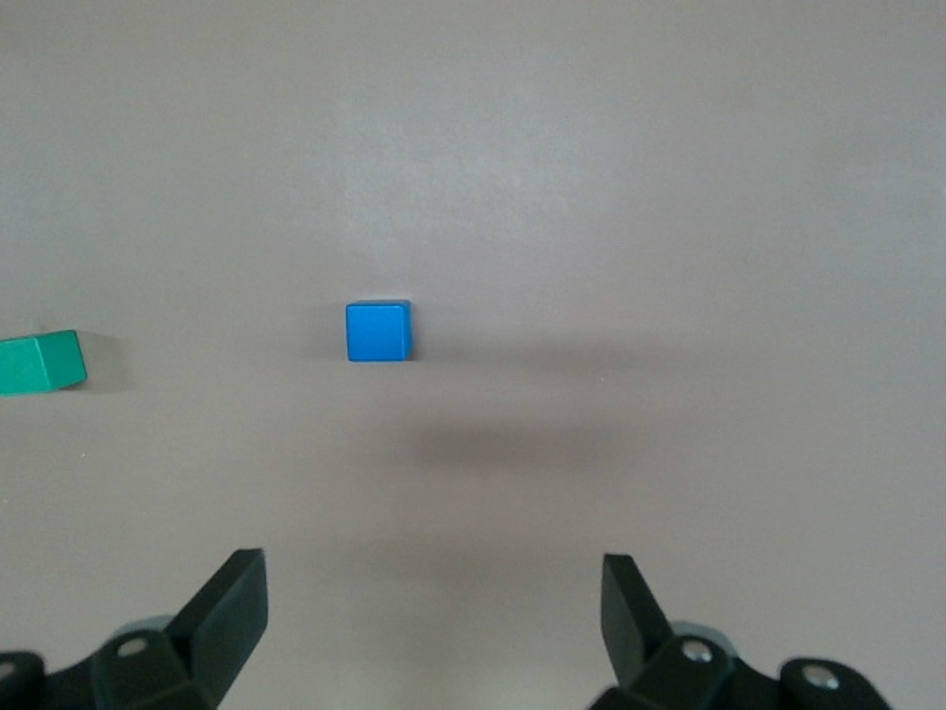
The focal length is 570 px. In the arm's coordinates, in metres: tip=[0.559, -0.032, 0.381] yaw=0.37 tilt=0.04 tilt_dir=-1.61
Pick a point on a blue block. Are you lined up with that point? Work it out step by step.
Blue block: pixel (376, 324)
Where the gripper would land: (468, 357)
Error right in the picture ≈ -0.078 m
Error up in the picture ≈ 0.037 m
Picture right, in the arm's axes = (cos(yaw), sin(yaw)) = (cos(0.37), sin(0.37)) = (0.932, 0.362)
Picture up, in the arm's axes = (-sin(yaw), cos(yaw)) = (-0.362, 0.932)
Move = error right · picture right + error up · picture up = -0.078 · (0.932, 0.362) + 0.037 · (-0.362, 0.932) = (-0.086, 0.006) m
Goal = tip + move = (0.559, -0.032) + (-0.086, 0.006) = (0.473, -0.026) m
Length of the move = √((-0.086)² + 0.006²) = 0.086 m
Lined up (within 0.02 m)? 0.086 ≥ 0.02, so no
